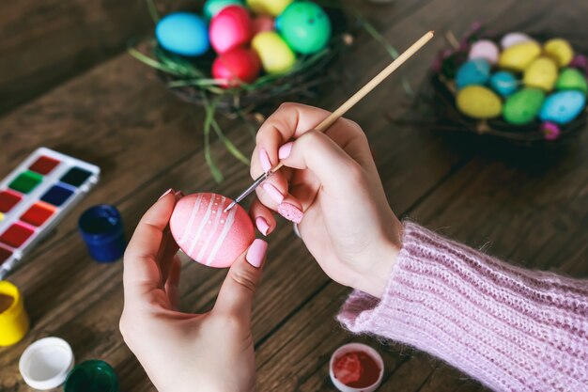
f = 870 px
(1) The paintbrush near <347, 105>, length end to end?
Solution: 19.5 cm.
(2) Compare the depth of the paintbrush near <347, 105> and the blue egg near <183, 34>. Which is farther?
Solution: The blue egg.
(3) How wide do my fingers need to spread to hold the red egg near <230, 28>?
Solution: 4.6 cm.
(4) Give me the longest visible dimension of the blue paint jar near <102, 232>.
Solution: 4.6 cm.
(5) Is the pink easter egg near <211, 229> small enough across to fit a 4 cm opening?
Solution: No.
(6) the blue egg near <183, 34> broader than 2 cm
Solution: Yes.
